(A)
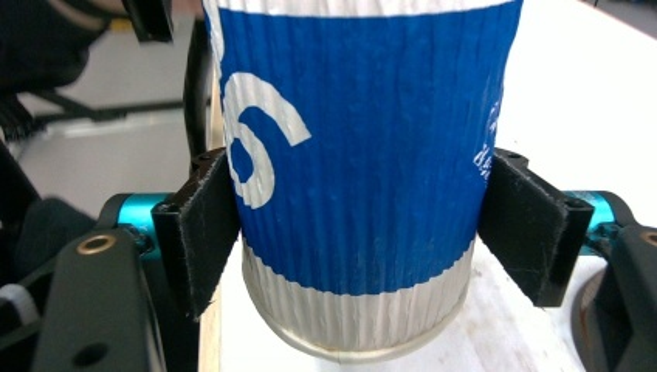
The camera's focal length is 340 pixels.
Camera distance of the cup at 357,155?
That's 2.6 inches.
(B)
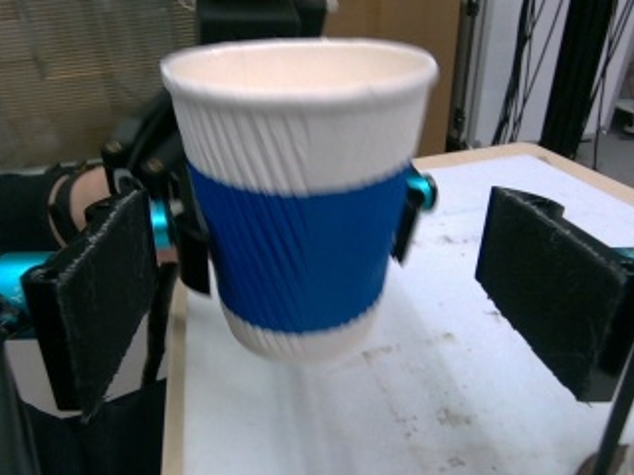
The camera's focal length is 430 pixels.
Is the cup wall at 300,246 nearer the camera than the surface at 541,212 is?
No.
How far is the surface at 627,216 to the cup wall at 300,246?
Estimated: 20.1 inches.
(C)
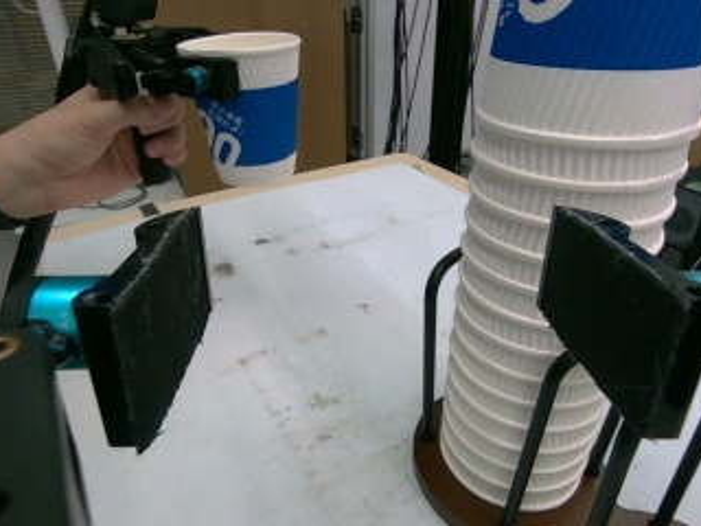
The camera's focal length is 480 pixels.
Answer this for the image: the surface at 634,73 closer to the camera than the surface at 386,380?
Yes.
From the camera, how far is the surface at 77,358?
3.0 inches.
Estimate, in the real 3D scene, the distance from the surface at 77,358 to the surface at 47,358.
approx 0.6 inches
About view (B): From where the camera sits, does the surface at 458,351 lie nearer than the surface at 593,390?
No.
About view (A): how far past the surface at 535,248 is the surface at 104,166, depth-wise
It's 46.3 inches farther away.
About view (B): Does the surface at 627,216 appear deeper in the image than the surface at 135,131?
Yes.
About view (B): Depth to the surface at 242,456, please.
Approximately 10.5 inches.
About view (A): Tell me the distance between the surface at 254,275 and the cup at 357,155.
approx 1.9 inches
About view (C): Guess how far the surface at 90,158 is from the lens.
I'd say 12.8 inches.
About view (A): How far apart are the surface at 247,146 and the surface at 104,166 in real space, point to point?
Around 56.9 inches.
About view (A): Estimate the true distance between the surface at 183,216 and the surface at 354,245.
~1.5 inches
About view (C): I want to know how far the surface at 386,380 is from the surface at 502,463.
Straight line: 4.9 inches.
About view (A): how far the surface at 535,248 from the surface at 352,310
They're about 1.9 inches apart.
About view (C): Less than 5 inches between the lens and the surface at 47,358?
Yes.
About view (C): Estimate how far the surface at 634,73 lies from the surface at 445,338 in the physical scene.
Approximately 10.6 inches.
